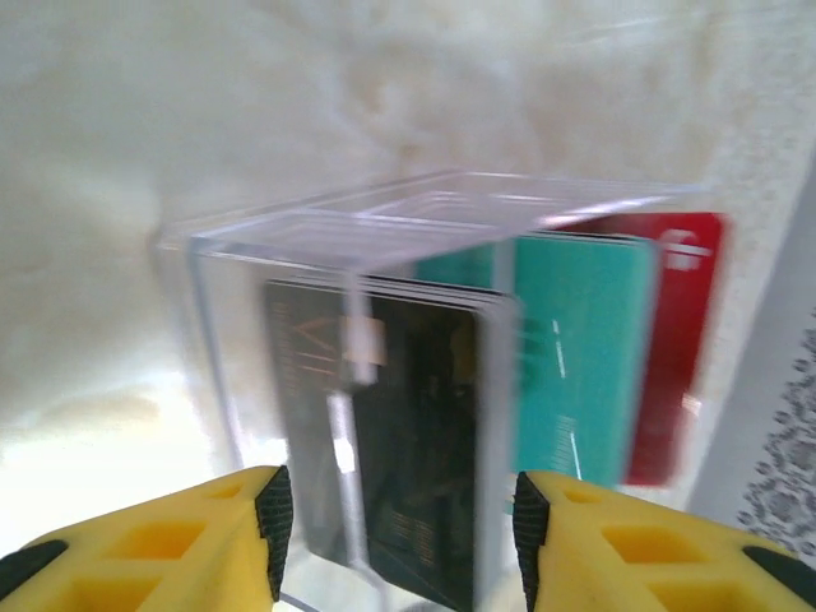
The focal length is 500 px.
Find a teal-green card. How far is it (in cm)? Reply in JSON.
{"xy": [584, 287], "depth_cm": 11.4}
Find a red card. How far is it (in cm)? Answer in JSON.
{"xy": [690, 236], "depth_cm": 12.5}
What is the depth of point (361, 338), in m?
0.107
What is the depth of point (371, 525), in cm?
12.8
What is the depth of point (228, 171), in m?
0.112
